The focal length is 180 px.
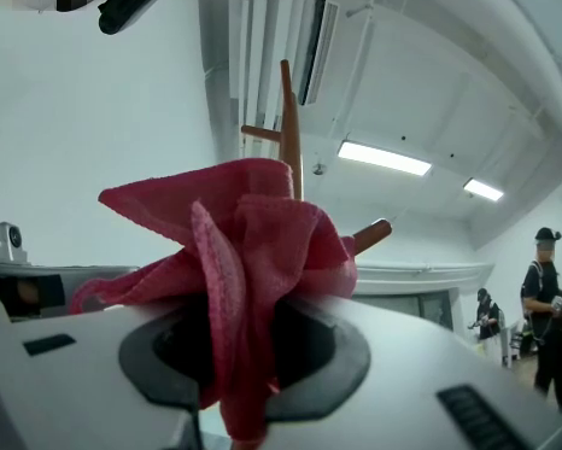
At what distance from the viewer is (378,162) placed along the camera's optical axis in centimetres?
195.2

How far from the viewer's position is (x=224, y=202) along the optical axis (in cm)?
9.1

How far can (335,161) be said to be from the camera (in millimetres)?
2593

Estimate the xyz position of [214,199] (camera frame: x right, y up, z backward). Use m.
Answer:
(-0.034, 0.013, -0.089)

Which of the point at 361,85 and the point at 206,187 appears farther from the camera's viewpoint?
the point at 361,85

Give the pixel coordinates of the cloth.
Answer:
(246,240)

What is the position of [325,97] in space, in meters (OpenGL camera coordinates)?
(0.558, 1.424, -1.793)

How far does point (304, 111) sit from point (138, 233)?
2.117 m

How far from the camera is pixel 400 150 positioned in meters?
2.390

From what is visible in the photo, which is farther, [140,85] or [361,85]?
[361,85]

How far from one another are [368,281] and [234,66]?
3330 mm

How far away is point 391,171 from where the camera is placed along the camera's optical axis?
269.1 centimetres

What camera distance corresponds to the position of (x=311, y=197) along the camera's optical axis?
10.862 ft

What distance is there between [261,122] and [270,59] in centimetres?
59.3

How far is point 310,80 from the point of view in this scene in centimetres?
126.1

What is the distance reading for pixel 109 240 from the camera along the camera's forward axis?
0.523 m

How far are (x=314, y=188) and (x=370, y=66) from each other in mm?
1983

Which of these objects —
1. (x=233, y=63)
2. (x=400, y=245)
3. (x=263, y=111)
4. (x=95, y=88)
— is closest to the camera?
(x=95, y=88)
